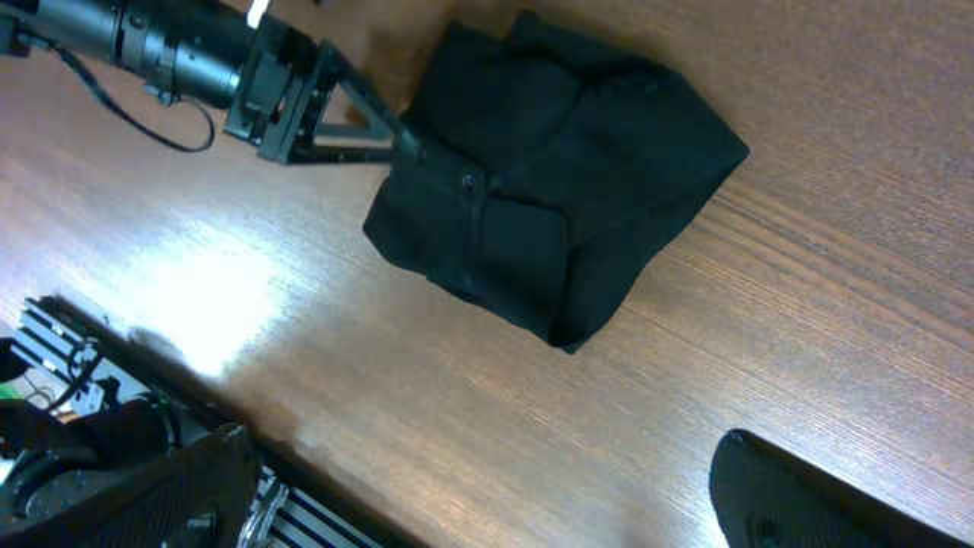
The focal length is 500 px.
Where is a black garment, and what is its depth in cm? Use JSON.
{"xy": [580, 154], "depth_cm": 31.8}
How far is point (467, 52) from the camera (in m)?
0.336
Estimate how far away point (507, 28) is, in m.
0.350
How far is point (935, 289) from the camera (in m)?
0.289
